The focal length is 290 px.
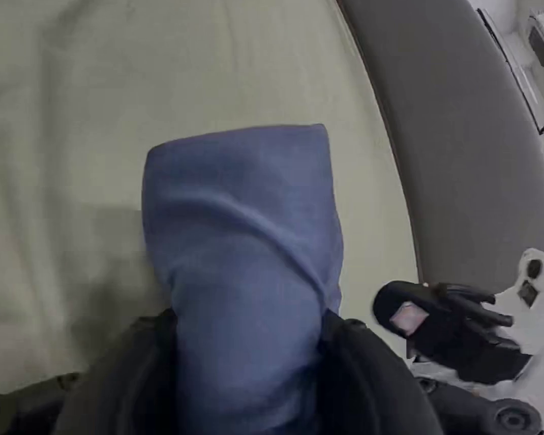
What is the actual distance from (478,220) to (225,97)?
2.724 ft

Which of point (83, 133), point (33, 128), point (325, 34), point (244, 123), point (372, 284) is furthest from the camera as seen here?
point (325, 34)

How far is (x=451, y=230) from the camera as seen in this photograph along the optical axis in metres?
0.78

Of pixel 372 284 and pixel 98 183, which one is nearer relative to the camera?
pixel 98 183

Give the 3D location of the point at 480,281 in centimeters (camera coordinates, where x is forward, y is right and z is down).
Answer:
(71.0, 61.9, 20.3)

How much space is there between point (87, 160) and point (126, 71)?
66 mm

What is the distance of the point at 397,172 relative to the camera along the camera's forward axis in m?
0.86

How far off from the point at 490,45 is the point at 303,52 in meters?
0.79

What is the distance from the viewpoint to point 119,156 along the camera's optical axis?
13.5 centimetres

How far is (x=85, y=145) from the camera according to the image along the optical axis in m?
0.12

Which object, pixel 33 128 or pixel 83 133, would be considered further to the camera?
pixel 83 133

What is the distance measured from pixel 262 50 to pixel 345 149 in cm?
22.4

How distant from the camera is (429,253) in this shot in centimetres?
81.5

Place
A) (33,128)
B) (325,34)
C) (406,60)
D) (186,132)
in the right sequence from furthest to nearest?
(406,60) > (325,34) > (186,132) > (33,128)

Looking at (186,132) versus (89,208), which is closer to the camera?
(89,208)

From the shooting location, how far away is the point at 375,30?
93.2 cm

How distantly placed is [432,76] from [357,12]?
0.46m

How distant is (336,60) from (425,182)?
0.48 metres

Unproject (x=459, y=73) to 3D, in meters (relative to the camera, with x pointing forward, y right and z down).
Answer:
(0.746, 0.629, -0.452)

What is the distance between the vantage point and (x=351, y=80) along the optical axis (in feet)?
2.13

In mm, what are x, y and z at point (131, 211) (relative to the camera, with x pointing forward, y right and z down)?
(137, -72, -2)

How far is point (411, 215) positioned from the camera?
854 millimetres

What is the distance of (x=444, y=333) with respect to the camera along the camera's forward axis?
6.67 inches
